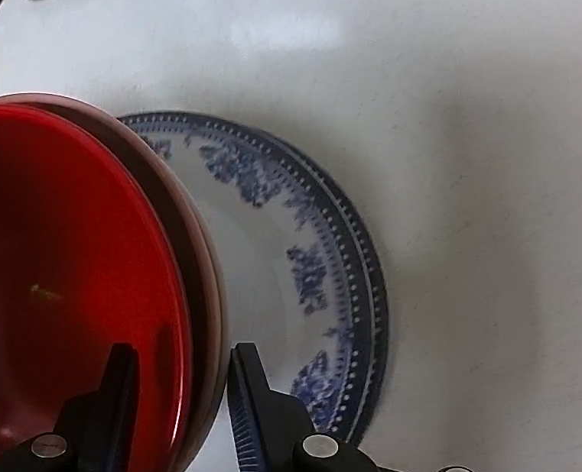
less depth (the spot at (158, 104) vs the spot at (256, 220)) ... spot at (256, 220)
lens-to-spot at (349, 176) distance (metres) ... 0.226
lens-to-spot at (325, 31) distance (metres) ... 0.258
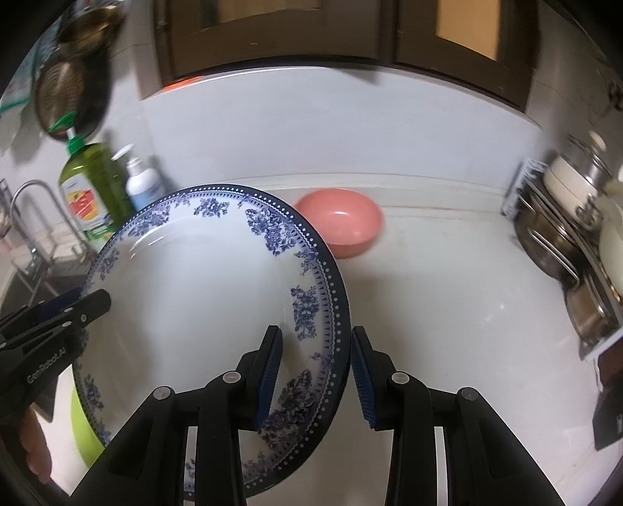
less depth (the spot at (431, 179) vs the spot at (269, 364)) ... spot at (269, 364)
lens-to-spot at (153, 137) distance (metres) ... 0.280
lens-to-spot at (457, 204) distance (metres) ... 0.408
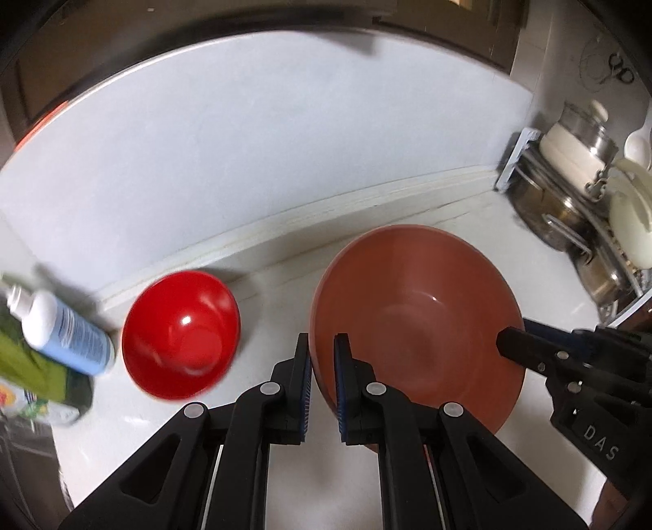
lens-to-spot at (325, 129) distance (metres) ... 0.195
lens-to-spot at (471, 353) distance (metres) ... 0.131
